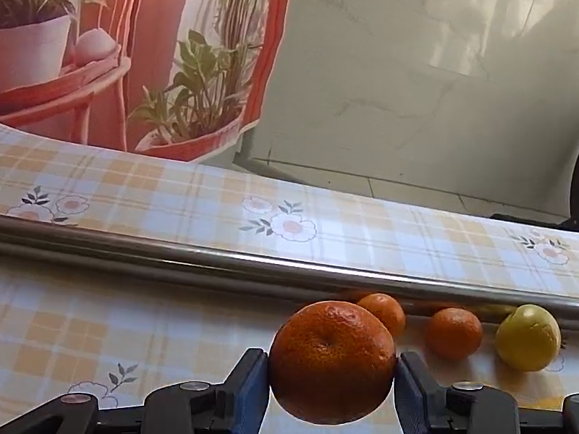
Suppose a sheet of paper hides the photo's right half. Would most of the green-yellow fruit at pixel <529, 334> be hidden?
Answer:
yes
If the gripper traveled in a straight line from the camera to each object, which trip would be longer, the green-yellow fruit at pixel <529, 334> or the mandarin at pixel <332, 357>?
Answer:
the green-yellow fruit
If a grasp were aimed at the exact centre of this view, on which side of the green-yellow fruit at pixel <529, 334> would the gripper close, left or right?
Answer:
left
